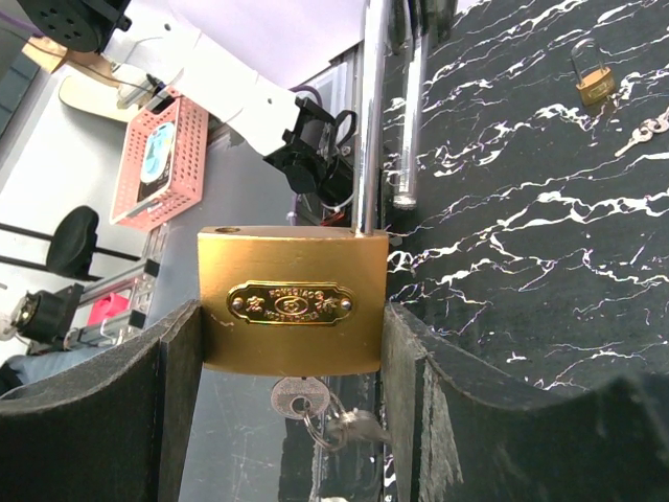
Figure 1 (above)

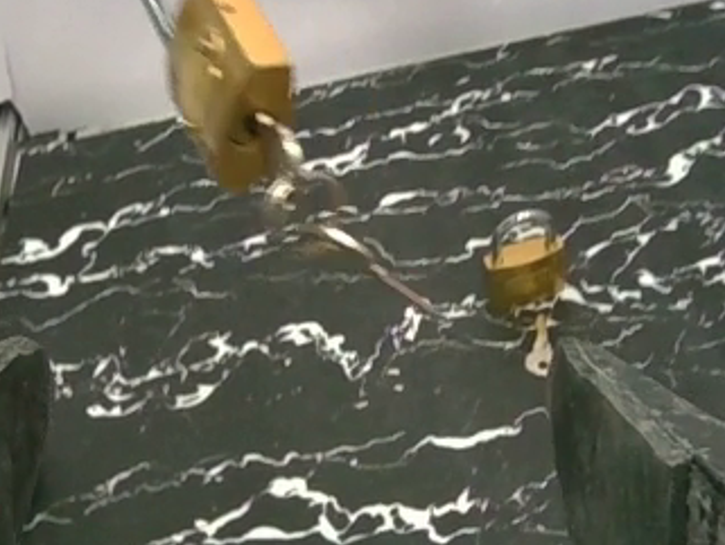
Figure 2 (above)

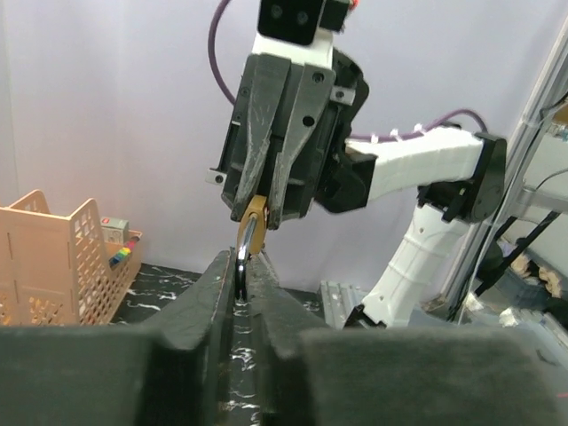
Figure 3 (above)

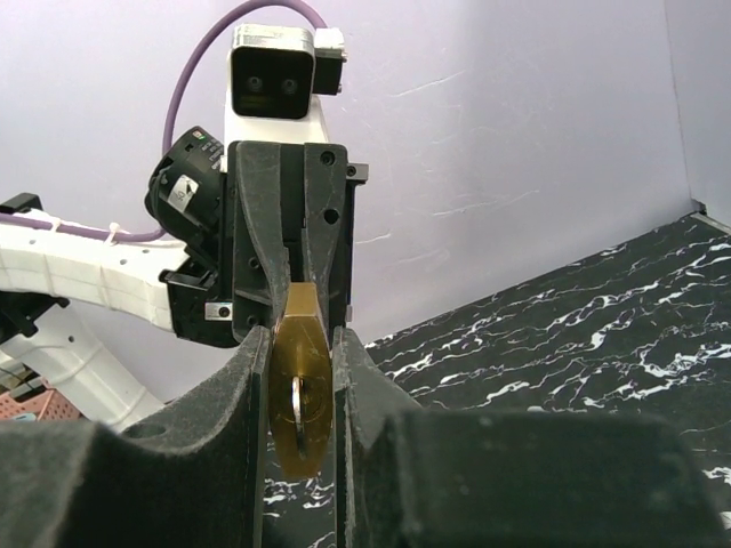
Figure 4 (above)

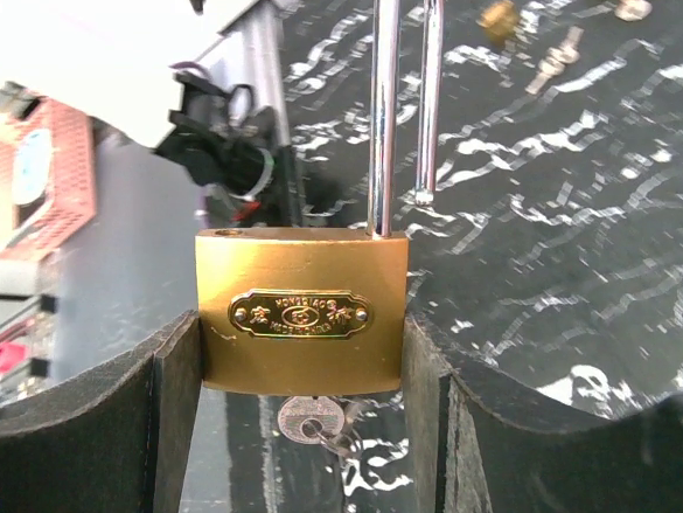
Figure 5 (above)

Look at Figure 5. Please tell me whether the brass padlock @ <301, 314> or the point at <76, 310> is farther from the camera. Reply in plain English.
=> I'd go with the point at <76, 310>.
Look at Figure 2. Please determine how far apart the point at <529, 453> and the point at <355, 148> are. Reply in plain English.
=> Around 0.282 m.
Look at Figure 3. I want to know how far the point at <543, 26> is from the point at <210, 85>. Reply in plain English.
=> Roughly 0.609 m in a straight line.
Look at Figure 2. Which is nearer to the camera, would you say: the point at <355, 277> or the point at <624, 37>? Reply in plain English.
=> The point at <355, 277>, by the look of it.
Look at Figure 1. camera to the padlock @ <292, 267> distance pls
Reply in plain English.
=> It's 0.133 m away.
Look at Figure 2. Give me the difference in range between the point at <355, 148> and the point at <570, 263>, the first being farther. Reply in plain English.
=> Roughly 0.105 m.
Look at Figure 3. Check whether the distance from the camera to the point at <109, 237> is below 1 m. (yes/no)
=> Yes.
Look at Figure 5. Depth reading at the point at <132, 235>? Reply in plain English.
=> Around 0.743 m.
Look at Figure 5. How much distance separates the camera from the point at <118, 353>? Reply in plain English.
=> Its depth is about 0.665 m.
